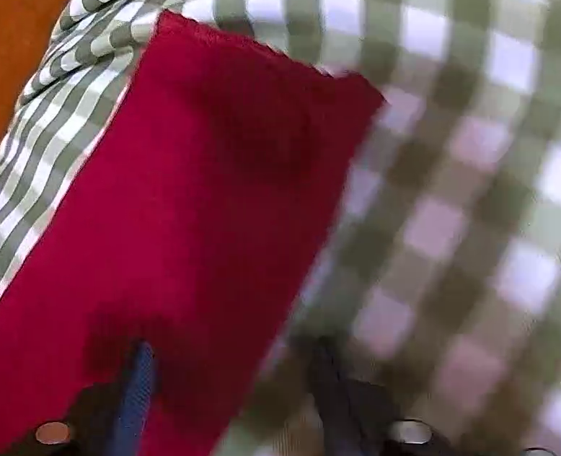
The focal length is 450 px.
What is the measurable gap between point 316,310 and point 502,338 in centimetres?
5.2

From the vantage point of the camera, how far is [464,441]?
92 mm

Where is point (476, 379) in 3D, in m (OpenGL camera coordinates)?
(0.049, -0.036, -0.098)

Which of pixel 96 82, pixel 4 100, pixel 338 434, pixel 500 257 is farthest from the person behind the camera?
pixel 4 100

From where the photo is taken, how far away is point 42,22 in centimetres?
28.1

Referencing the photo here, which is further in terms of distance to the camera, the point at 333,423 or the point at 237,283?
the point at 237,283

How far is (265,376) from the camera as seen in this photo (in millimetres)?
120

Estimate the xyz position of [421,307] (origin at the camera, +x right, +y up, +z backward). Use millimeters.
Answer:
(37, -20, -112)

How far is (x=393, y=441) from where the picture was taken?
75 mm

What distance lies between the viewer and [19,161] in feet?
0.727

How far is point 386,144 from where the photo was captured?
13.6 centimetres

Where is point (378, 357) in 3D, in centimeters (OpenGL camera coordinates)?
(2.6, -3.3, -11.1)

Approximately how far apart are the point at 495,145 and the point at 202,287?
99 mm

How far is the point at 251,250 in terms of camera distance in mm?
136

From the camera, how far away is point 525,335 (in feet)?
0.319

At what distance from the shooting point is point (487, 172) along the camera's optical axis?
0.119 m

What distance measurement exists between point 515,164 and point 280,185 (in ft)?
0.240

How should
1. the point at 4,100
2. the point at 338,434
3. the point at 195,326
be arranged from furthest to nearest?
the point at 4,100, the point at 195,326, the point at 338,434

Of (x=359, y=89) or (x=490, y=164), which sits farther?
(x=359, y=89)

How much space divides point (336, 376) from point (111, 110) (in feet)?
0.533

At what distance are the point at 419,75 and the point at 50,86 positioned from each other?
0.221 m

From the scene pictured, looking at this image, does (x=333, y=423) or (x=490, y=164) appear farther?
(x=490, y=164)

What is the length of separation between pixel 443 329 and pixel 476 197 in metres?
0.038
